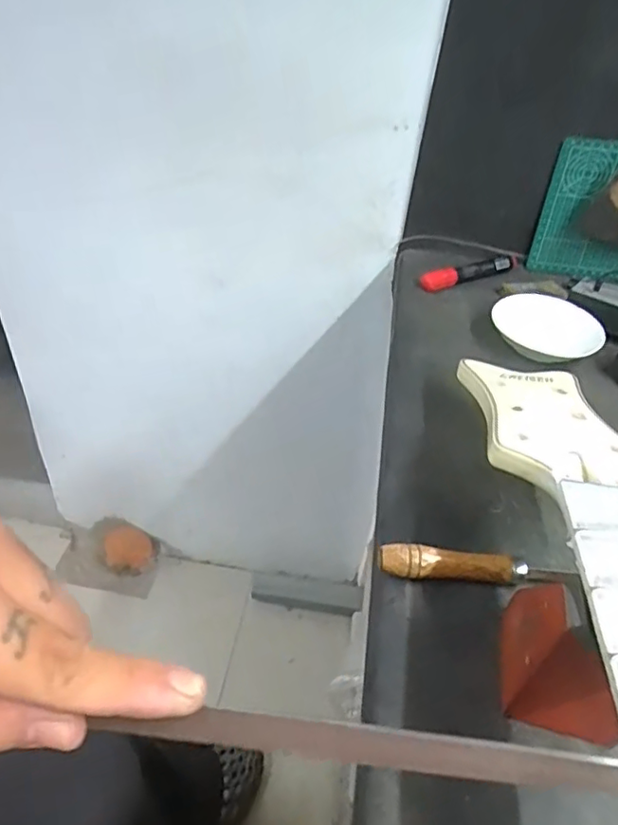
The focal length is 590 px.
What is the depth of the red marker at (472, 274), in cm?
67.4
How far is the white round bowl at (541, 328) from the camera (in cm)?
57.8
